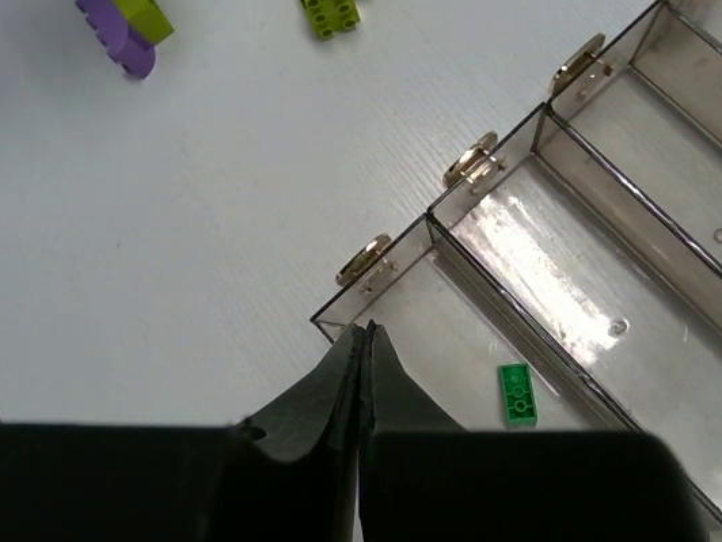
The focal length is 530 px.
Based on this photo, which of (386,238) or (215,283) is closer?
(386,238)

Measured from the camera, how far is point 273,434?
75mm

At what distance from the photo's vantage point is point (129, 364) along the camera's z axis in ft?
1.158

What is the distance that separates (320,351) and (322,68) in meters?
0.186

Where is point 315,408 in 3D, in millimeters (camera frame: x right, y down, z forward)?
(-7, 22, 87)

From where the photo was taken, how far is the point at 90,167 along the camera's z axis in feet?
1.252

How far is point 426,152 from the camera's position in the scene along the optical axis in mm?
333

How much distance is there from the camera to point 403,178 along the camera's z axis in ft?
1.095

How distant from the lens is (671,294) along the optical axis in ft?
0.954

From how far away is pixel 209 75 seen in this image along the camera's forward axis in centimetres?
37.3

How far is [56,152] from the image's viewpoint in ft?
1.278

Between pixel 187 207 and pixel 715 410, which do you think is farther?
pixel 187 207

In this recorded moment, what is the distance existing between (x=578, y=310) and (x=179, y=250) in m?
0.255

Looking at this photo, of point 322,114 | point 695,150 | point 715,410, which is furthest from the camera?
point 322,114

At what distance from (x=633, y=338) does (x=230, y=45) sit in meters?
0.323

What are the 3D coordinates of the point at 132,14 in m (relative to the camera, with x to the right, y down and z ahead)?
(-0.150, -0.168, 0.356)

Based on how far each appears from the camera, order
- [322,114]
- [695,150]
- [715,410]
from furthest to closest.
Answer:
[322,114] → [695,150] → [715,410]

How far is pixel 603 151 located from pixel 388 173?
0.130 metres

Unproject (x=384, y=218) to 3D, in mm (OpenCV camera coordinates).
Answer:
(15, -33, 332)

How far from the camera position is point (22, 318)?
37.5 centimetres

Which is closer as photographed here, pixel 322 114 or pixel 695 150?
pixel 695 150

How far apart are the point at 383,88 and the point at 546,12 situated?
0.113 meters

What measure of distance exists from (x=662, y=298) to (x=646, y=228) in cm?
4.7
